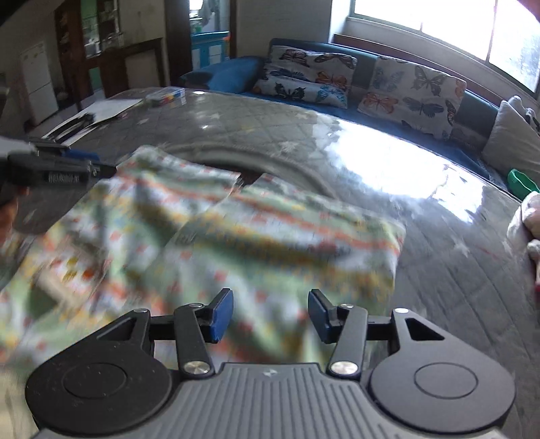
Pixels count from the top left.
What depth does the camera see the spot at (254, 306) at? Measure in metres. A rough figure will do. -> 0.17m.
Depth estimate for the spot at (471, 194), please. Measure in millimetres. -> 281mm.
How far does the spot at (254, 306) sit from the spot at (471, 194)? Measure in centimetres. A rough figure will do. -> 35cm.
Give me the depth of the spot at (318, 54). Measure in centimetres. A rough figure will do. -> 131cm.
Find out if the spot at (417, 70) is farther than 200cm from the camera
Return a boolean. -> False
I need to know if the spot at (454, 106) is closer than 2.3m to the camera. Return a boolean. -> True
